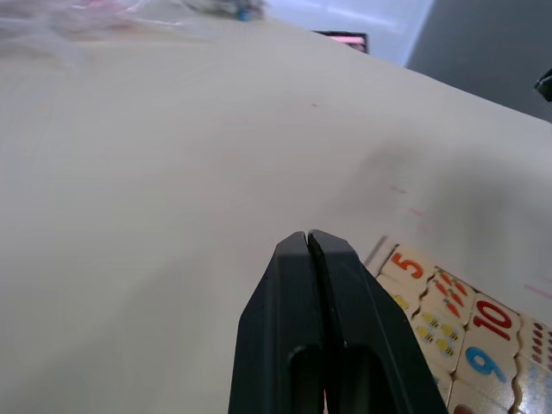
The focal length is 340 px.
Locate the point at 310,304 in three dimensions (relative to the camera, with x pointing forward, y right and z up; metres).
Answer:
(0.064, 0.007, -0.018)

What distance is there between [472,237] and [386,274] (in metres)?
0.104

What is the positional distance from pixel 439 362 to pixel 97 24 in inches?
18.69

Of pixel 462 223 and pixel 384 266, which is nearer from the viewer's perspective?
pixel 384 266

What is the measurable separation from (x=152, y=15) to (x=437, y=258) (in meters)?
0.473

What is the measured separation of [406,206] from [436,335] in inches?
4.82

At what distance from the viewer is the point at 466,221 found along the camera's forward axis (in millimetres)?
284

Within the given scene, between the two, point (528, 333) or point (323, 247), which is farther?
point (528, 333)

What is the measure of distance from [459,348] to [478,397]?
0.96 inches

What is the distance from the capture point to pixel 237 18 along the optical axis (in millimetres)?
649

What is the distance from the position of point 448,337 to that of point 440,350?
12mm

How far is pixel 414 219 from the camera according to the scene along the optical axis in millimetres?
270

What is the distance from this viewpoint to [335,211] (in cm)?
25.6

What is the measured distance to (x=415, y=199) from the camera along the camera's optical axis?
29.2cm

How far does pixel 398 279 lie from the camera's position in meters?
0.213

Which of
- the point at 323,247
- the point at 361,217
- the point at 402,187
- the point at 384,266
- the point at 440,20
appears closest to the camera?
the point at 323,247

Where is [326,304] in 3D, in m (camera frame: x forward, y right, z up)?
(0.068, 0.010, -0.020)

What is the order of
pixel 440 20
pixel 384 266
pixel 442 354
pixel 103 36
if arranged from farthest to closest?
pixel 440 20 → pixel 103 36 → pixel 384 266 → pixel 442 354

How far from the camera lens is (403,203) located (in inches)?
11.22

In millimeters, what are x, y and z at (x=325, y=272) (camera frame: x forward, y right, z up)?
(73, 11, -14)

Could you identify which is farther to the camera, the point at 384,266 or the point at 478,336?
the point at 384,266

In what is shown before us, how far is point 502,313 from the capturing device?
0.679 feet

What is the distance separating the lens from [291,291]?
0.219 ft
